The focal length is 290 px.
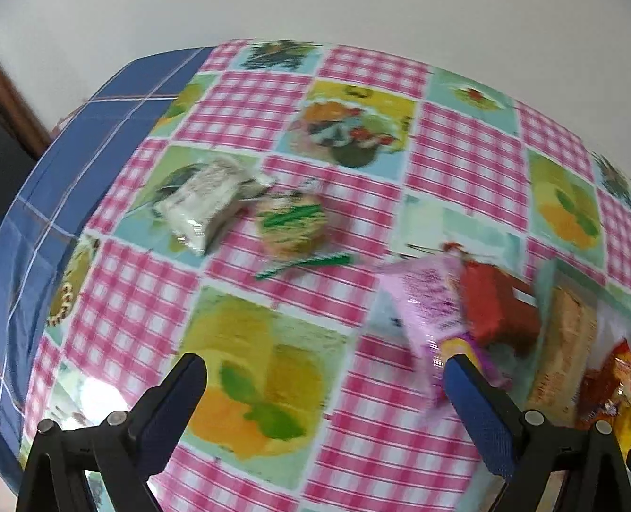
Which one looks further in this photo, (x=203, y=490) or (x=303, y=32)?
(x=303, y=32)

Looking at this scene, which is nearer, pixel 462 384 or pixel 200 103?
pixel 462 384

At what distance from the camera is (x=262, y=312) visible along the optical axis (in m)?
0.196

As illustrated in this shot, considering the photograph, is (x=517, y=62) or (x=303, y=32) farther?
(x=303, y=32)

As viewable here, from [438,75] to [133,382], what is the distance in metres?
0.445

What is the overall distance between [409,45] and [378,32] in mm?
43

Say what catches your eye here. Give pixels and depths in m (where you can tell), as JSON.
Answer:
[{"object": "pink packet", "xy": [424, 309], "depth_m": 0.160}, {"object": "red box", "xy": [497, 307], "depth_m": 0.136}, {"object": "silver-white packet", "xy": [204, 203], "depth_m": 0.216}, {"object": "round green-striped snack", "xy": [292, 227], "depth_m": 0.199}, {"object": "table", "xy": [65, 177]}]

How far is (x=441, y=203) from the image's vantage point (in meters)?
0.225

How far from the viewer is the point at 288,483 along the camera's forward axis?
145mm

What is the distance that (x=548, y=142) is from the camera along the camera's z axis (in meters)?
0.247

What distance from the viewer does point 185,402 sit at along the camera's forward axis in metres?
0.083

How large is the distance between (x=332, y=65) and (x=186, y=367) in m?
0.343

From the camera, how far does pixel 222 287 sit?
0.205 meters

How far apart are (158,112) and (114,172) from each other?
103 millimetres

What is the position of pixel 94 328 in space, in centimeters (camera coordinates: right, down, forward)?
(-19.5, 5.9, 19.5)

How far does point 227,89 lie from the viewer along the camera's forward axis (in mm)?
298

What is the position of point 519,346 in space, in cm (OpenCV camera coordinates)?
(14.2, 6.1, 15.8)

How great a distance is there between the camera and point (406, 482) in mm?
142
